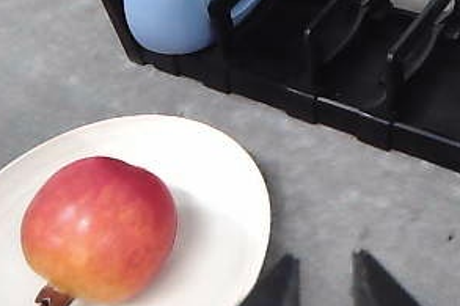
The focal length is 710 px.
Question: What's farther from the viewpoint: the fruit or the plate?
Answer: plate

Question: How broad is the fruit? Give it in cm. Number only.
Answer: 7.7

Question: how far is the plate at pixel (x=186, y=189) from the fruit at pixel (x=99, y=229) in real life
Give it in cm. Number only.
Answer: 9.1

